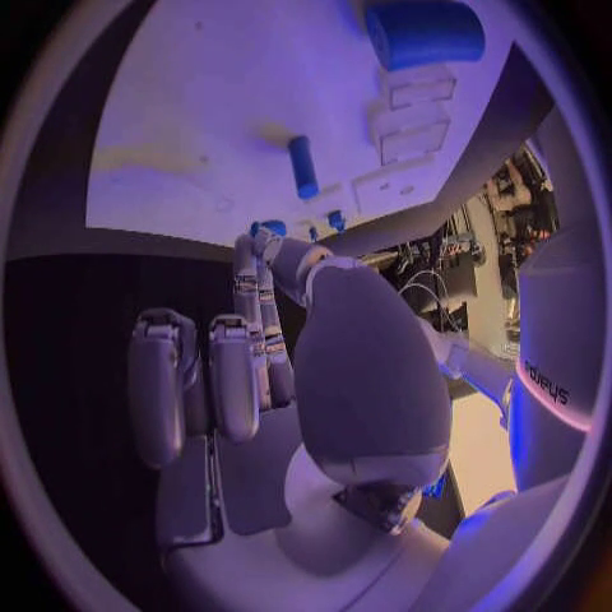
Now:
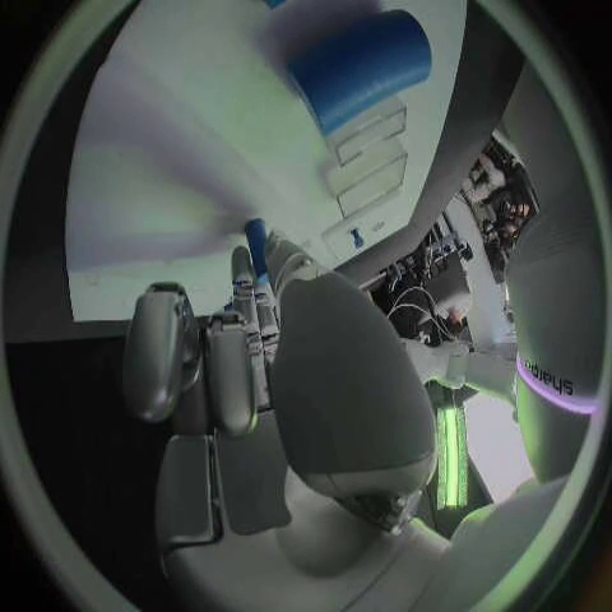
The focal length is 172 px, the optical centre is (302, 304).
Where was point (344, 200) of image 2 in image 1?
[387, 145]
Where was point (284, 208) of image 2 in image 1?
[329, 138]
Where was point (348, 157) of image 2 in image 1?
[399, 104]
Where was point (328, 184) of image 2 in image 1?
[371, 130]
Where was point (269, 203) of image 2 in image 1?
[317, 128]
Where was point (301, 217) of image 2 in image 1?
[341, 153]
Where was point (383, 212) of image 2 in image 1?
[414, 176]
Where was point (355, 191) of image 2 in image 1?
[398, 140]
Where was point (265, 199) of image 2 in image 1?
[315, 122]
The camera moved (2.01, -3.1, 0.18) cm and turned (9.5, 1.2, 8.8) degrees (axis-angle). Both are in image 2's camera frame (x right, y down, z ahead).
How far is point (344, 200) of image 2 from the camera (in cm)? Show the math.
Same point in image 1: (387, 145)
Lens distortion: too large to triangulate
Estimated depth ≈ 13.4 cm
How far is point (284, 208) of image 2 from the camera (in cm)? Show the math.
Same point in image 1: (329, 138)
Lens distortion: too large to triangulate
Estimated depth ≈ 14.3 cm
